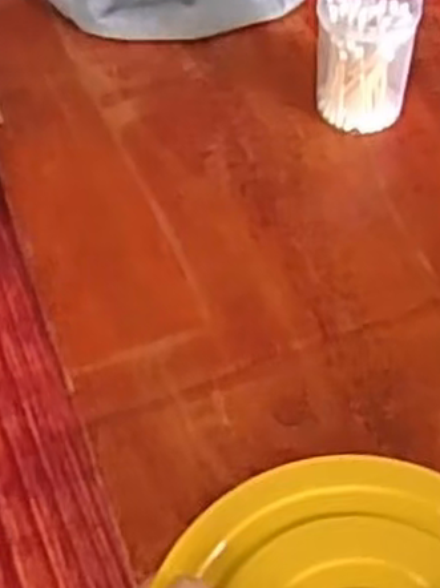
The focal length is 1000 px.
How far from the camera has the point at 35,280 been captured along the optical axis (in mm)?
513

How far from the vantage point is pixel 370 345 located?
1.578 feet

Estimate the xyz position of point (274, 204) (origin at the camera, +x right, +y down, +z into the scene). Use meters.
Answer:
(0.029, -0.047, 0.535)

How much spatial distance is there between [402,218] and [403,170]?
32mm

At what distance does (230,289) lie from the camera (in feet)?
1.651

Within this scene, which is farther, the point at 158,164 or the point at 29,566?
the point at 158,164

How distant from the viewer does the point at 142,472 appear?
44.8cm

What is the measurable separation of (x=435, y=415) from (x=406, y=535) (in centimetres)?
14.9

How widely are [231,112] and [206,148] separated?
0.030 meters

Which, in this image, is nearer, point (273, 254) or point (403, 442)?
point (403, 442)

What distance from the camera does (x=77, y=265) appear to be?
20.33 inches

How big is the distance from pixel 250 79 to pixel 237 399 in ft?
0.697

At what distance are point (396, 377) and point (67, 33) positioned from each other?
29.9cm

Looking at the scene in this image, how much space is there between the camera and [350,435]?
1.492ft

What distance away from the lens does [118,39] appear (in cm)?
60.9

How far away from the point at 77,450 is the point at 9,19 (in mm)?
295

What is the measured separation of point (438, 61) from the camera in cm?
58.7

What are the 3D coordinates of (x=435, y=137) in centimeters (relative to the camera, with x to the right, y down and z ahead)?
(11.9, -8.6, 55.4)

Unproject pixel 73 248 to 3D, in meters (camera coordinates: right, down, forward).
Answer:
(-0.075, -0.023, 0.522)

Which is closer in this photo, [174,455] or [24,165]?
[174,455]

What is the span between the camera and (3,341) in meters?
0.496

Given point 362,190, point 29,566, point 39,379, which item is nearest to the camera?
point 29,566

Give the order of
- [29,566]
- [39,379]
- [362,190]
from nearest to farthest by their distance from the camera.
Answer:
[29,566]
[39,379]
[362,190]
